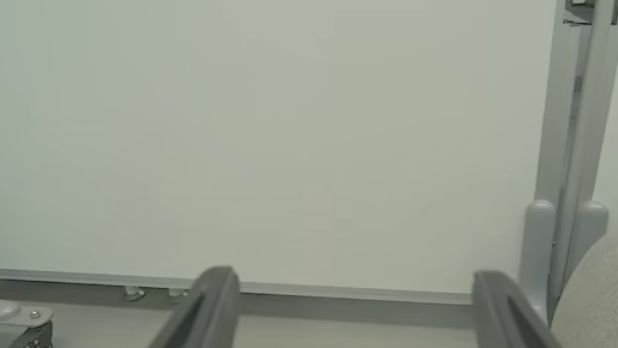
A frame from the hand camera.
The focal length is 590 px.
What is the direct line distance between point column 294, row 70 and point column 487, row 247 (m)? Number only. 0.370
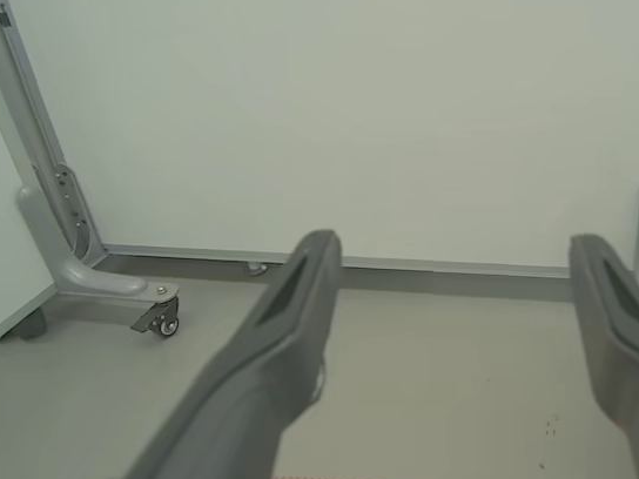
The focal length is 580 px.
What is the direct line distance between point column 317, row 445 and point column 136, row 404 (m)? Number only. 0.284
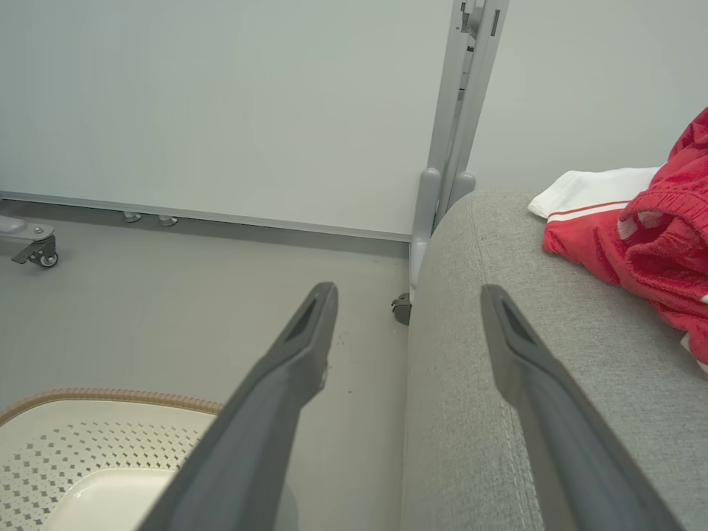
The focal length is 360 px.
What is the direct line distance between point column 190, row 303 and point column 231, row 284 (m)? Number only. 0.082
